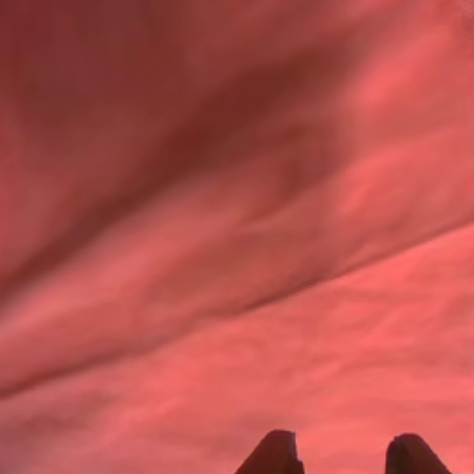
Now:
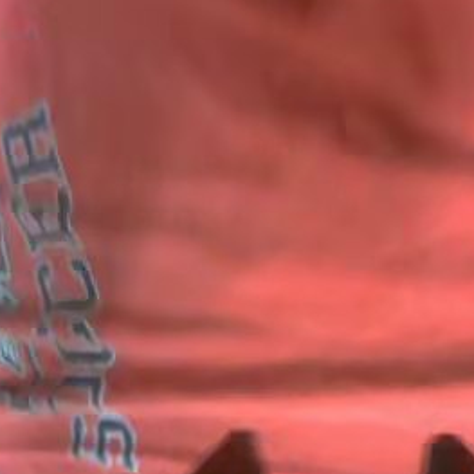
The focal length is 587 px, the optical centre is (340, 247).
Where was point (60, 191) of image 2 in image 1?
out of view
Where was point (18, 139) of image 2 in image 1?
out of view
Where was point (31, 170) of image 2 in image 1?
out of view
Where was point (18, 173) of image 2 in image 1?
out of view
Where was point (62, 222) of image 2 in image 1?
out of view
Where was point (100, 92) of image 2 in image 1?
out of view
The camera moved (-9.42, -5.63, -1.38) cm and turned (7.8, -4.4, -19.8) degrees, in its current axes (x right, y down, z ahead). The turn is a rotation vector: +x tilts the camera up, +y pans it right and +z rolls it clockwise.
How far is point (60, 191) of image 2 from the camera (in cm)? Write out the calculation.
In image 1: out of view, so can't triangulate
Estimated depth ≈ 29.5 cm
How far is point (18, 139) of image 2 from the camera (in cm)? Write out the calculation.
In image 1: out of view, so can't triangulate
Estimated depth ≈ 30.6 cm
